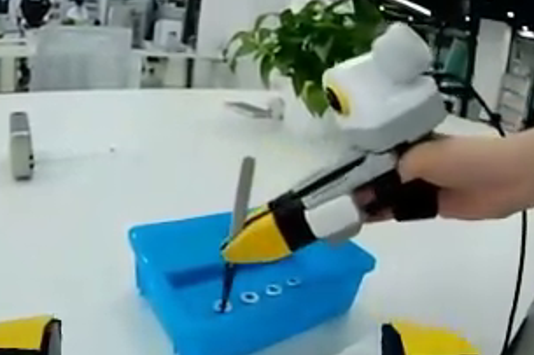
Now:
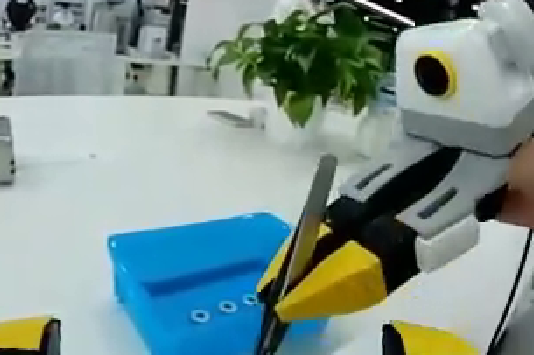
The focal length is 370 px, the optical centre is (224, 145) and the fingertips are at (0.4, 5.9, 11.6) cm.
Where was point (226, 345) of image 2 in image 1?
[249, 335]
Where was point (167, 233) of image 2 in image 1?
[188, 224]
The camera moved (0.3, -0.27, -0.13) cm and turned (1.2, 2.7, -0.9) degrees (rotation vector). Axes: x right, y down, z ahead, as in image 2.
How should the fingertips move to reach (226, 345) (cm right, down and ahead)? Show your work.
In image 1: (249, 335)
Lens distortion: too large to triangulate
Estimated depth ≈ 21.7 cm
Right of the camera ≈ 0.1 cm
Down from the camera ≈ 13.1 cm
From the fingertips = (right, down, depth) - fingertips = (0.1, 13.1, 21.7) - (0.4, 5.9, 11.6) = (-0.3, 7.2, 10.1) cm
Would closing now pinch that exact spot? no
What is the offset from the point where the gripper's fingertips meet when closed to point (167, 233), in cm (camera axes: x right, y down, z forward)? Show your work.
In image 1: (188, 224)
Lens distortion: small
Corrected for the turn = (188, 224) rotated by (-1.2, -2.7, 0.9) degrees = (169, 232)
Parallax in x = 169 - 167 = 2 px, too small to triangulate
Estimated depth ≈ 30.1 cm
Right of the camera ≈ -4.8 cm
Down from the camera ≈ 7.3 cm
From the fingertips = (right, down, depth) - fingertips = (-4.8, 7.3, 30.1) - (0.4, 5.9, 11.6) = (-5.2, 1.4, 18.5) cm
Would closing now pinch that exact spot? no
